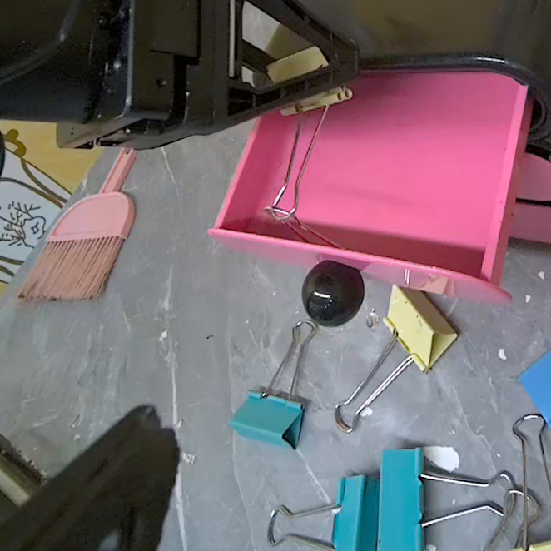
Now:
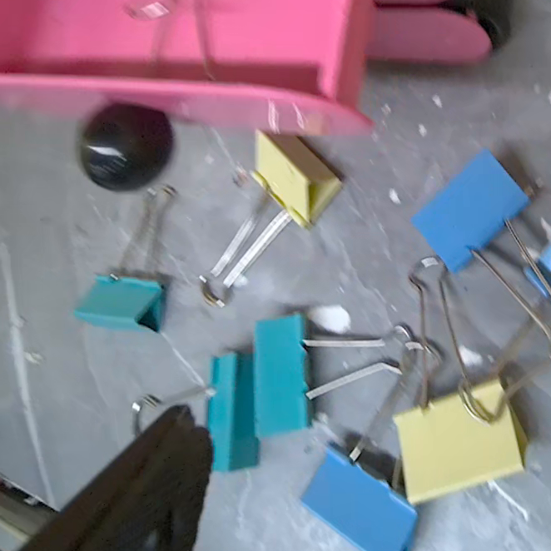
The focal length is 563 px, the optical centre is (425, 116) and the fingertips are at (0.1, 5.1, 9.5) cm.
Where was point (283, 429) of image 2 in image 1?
out of view
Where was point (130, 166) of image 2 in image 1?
[335, 308]
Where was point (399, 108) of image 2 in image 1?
[511, 278]
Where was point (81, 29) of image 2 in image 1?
[299, 201]
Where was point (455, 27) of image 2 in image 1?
out of view
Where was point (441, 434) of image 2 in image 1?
out of view
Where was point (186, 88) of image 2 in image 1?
[384, 260]
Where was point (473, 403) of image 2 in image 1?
out of view
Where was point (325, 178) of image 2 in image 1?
[445, 331]
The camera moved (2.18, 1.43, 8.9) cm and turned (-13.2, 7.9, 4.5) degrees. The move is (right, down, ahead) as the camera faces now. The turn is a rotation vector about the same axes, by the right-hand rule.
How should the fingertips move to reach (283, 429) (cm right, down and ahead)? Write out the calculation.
Same point in image 1: out of view, so can't triangulate
Estimated depth: about 26.9 cm
Right of the camera: about -6.8 cm
Down from the camera: about 14.0 cm
From the fingertips = (right, down, depth) - fingertips = (-6.8, 14.0, 26.9) - (0.1, 5.1, 9.5) = (-6.9, 8.9, 17.4) cm
Would closing now pinch that exact spot? no
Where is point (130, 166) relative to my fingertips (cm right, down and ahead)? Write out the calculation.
Same point in image 1: (335, 308)
Lens distortion: small
Corrected for the turn = (335, 308) rotated by (13.2, -7.9, -4.5) degrees = (270, 184)
Shift in x = 270 - 130 = 140 px
Pixels from centre = 270 - 425 = -155 px
Depth = (focal length * move right - pixels from centre * move ahead) / shift = (563 * 2.18 - (-155) * 8.9) / 140 = (1227.34 - (-1379.5)) / 140 = 2606.84 / 140 = 18.6 cm
Right of the camera: about -9.8 cm
Down from the camera: about 1.5 cm
From the fingertips = (right, down, depth) - fingertips = (-9.8, 1.5, 18.6) - (0.1, 5.1, 9.5) = (-9.9, -3.6, 9.1) cm
Would closing now pinch that exact spot? no
